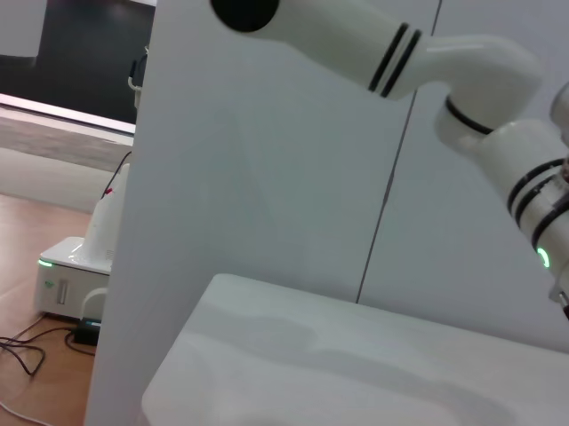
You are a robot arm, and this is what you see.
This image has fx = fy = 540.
1. Does the point at <275, 130> or the point at <396, 366> sit farther from the camera? Tell me briefly.
It's the point at <275, 130>.
2. Does the point at <120, 28> or the point at <488, 223> sit farther from the camera? Tell me briefly.
It's the point at <120, 28>.
3. Does the point at <213, 311> or the point at <295, 253> sit farther from the camera? Tell me briefly.
It's the point at <295, 253>.
4. Does the grey wall panel near <266, 169> or the point at <66, 75> sit farther from the camera? Tell me briefly.
It's the point at <66, 75>.
5. I want to know how far the point at <488, 223> is from the point at <213, 311>. Tell me briefly.
Around 42.3cm.
